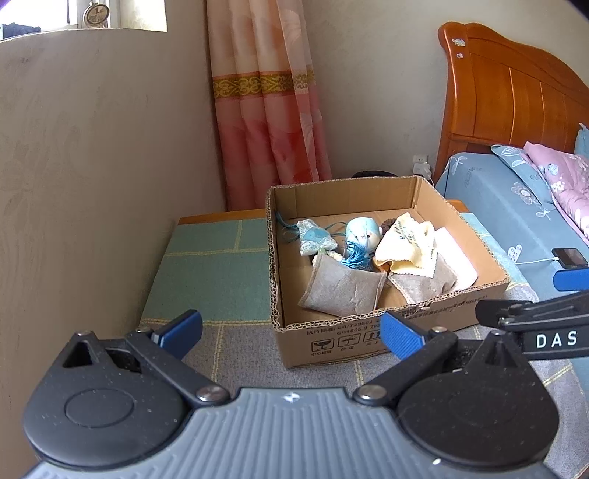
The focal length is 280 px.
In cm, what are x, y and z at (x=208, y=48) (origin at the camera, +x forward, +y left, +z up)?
(62.1, 24.0, 57.7)

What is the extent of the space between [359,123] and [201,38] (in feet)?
2.539

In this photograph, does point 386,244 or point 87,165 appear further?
point 386,244

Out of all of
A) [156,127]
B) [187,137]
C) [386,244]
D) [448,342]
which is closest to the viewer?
[448,342]

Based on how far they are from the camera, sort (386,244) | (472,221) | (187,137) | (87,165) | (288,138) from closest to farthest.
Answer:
(87,165) → (386,244) → (472,221) → (187,137) → (288,138)

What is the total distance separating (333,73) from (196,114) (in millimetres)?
683

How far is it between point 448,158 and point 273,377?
116.4cm

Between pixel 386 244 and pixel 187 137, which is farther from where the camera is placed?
pixel 187 137

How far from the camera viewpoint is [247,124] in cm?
71.7

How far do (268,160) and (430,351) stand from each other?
2.545 ft

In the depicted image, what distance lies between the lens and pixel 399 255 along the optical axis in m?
0.300

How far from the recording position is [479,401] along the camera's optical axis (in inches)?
1.68

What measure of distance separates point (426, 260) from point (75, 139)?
0.418m

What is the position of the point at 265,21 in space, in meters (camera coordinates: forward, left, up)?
(0.550, 0.068, 0.602)

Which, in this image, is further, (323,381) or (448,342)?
(323,381)

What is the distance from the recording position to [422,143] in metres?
1.157

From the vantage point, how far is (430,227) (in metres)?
0.355

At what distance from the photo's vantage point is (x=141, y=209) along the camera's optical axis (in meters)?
0.353

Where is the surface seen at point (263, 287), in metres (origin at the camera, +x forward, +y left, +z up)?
(0.341, 0.035, -0.051)

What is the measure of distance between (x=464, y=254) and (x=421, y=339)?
273 millimetres

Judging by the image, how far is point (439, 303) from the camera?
0.699ft

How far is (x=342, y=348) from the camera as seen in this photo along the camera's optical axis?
23.8 cm

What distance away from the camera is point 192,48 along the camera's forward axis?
1.649 feet
